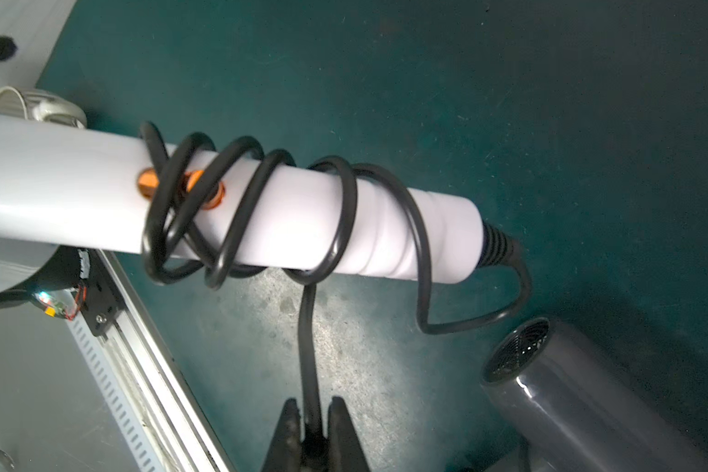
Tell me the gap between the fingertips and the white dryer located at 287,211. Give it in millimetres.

60 mm

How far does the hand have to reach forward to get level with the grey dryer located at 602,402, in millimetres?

64 mm

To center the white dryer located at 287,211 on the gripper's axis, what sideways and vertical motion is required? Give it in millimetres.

left 8 mm, up 52 mm

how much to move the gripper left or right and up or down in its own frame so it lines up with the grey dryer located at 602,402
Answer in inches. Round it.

right 7 in, down 3 in

